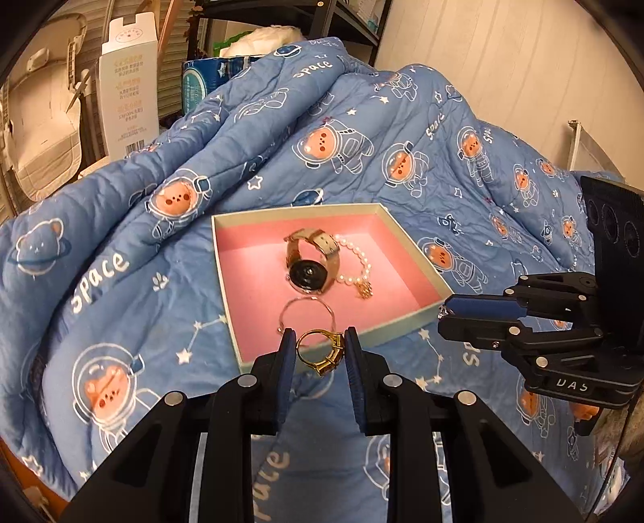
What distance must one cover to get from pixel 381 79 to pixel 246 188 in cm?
31.8

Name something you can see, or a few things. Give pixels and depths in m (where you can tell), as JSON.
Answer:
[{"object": "watch", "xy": [312, 266], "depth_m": 0.254}, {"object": "tall white carton", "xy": [129, 81]}, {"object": "space-print quilt", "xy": [121, 262], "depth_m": 0.169}, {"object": "pearl bracelet", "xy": [360, 262]}, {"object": "thin silver bangle", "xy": [308, 314]}, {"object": "gold ring", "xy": [322, 350]}]

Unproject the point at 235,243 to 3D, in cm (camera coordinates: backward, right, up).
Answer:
(-25.2, -9.2, 3.0)

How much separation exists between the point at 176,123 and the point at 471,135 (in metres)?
0.538

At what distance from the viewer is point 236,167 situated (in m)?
0.261

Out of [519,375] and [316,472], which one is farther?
[519,375]

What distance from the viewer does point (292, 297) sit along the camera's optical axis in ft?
0.770

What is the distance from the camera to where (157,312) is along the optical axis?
0.180 m

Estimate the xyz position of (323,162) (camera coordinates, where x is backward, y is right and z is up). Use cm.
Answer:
(-31.2, 0.3, 14.7)

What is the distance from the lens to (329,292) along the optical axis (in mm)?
248

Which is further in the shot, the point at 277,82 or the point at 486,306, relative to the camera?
the point at 277,82

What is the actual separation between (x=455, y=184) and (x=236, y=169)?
414mm

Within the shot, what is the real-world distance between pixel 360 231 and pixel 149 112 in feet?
1.498

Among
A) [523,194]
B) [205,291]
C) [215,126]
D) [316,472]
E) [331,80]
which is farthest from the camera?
[523,194]

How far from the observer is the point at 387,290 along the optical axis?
268 millimetres

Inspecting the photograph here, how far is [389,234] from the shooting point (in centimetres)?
28.9

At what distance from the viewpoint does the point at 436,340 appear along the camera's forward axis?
233mm

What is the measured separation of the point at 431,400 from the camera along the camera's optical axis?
69 mm
